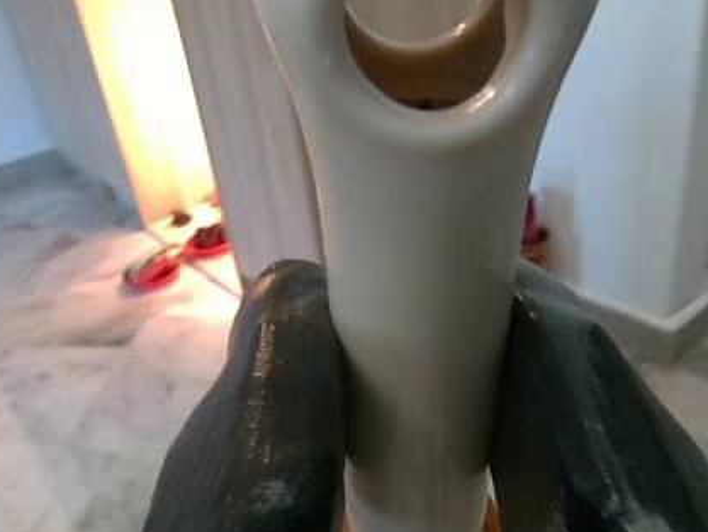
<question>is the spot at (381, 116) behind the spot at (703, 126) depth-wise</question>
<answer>No</answer>
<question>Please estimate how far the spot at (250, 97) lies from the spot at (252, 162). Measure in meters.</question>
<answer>Approx. 0.137 m</answer>
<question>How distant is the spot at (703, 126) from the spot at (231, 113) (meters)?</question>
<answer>Approx. 0.788 m</answer>
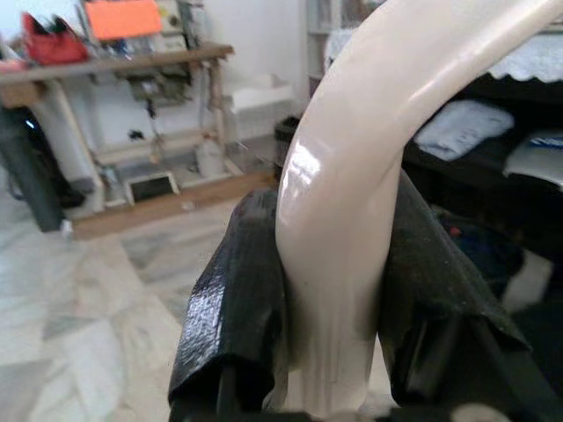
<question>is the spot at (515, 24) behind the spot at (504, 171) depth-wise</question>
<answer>No</answer>
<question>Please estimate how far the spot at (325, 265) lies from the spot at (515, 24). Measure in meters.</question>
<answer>Approx. 0.064 m</answer>
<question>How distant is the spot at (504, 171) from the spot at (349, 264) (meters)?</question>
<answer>Approx. 0.974 m</answer>
